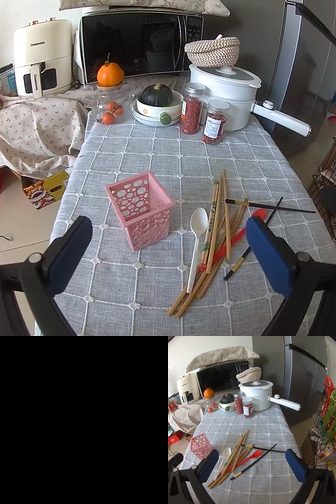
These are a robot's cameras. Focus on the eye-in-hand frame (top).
depth of point (124, 199)
About 294 millimetres
What is the distance between the camera and point (115, 316)?
About 201 millimetres
Camera distance of point (23, 93)?
About 485 millimetres
Relative to the camera, is point (288, 191) farther off than point (141, 113)? True or false?
False
